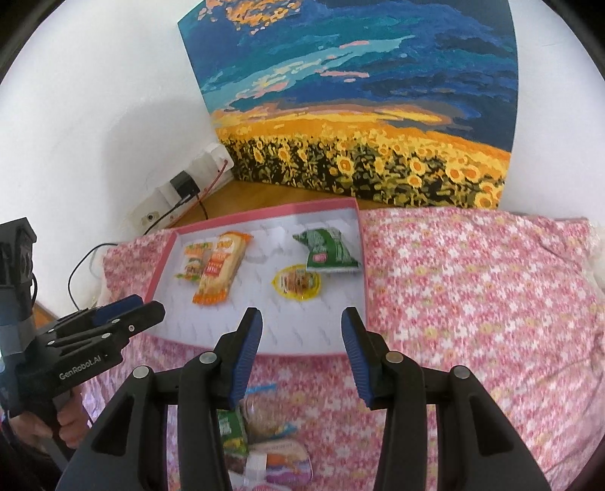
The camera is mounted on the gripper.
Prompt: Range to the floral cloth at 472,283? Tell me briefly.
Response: Its depth is about 19.5 cm.

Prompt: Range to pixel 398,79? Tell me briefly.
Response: Its depth is about 18.2 cm.

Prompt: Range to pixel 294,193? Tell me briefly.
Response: Its depth is about 39.6 cm.

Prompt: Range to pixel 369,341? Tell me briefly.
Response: Its depth is about 8.7 cm.

